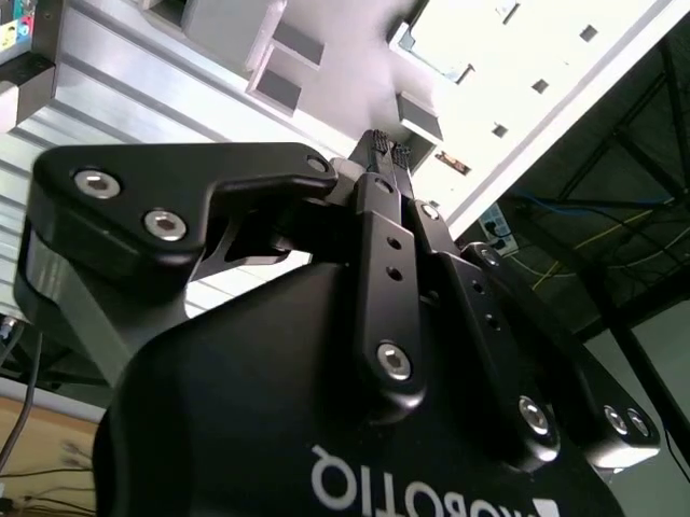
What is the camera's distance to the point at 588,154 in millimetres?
1172

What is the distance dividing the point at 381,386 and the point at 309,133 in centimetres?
28.5

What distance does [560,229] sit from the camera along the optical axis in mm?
1347

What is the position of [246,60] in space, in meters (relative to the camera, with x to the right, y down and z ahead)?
(-0.035, -0.071, 0.153)

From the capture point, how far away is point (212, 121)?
32.2cm

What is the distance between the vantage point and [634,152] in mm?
1103

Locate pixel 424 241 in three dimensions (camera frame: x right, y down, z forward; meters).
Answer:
(0.024, -0.004, 0.124)

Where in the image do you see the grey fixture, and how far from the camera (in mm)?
(297, 43), 257 mm

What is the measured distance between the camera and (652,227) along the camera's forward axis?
1.329 meters

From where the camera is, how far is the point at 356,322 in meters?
0.077

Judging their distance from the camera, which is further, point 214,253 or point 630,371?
point 630,371

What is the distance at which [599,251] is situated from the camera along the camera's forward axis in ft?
4.595

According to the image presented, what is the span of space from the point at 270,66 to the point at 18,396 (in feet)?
3.152

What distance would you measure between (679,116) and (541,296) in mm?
760

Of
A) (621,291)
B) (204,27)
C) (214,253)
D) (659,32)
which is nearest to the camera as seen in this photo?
(214,253)

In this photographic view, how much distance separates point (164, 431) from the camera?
53mm

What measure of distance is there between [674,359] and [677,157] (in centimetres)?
55.3

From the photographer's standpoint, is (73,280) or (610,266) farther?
(610,266)
